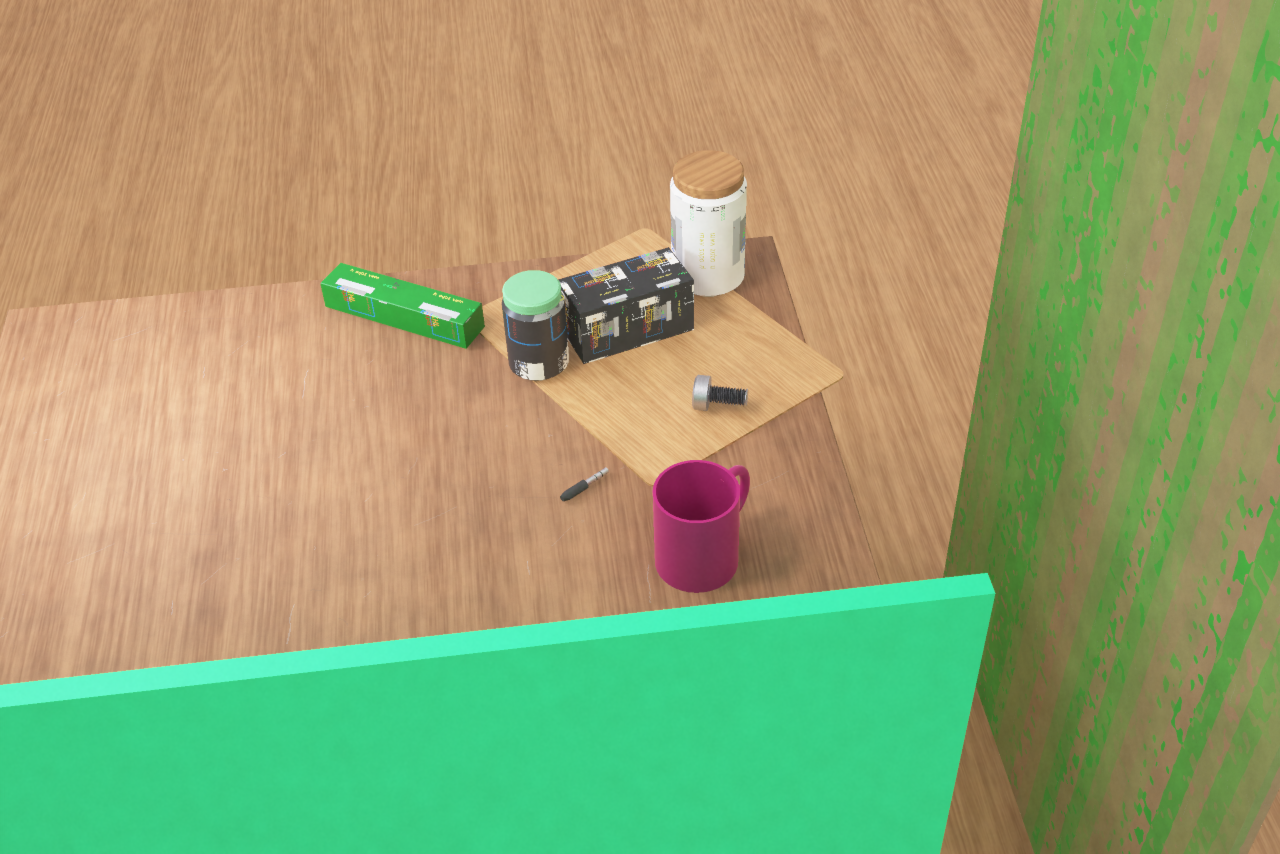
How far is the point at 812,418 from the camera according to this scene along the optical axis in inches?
62.72

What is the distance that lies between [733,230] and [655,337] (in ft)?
0.491

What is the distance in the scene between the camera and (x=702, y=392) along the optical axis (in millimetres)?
1576

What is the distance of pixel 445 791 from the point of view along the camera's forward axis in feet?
3.889

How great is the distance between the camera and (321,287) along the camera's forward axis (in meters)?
1.728

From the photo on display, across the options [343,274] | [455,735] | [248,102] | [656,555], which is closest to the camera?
[455,735]

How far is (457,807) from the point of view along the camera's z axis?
3.947ft

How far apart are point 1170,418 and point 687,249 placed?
56.0cm

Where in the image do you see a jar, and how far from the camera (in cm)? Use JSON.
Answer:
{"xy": [535, 325], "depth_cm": 158.3}

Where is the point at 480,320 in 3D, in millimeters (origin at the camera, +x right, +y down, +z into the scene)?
(-182, -121, 1698)

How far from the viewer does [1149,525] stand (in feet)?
4.993

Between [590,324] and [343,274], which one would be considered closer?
[590,324]

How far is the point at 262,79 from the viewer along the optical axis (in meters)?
3.554

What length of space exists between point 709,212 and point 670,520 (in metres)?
0.436

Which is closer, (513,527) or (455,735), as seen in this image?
(455,735)

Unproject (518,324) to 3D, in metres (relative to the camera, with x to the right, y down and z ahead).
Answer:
(-0.129, -0.109, 1.585)

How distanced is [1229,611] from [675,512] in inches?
20.45

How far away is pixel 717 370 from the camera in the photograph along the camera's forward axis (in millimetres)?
1649

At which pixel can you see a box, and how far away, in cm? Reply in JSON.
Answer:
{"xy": [628, 304], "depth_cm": 163.2}
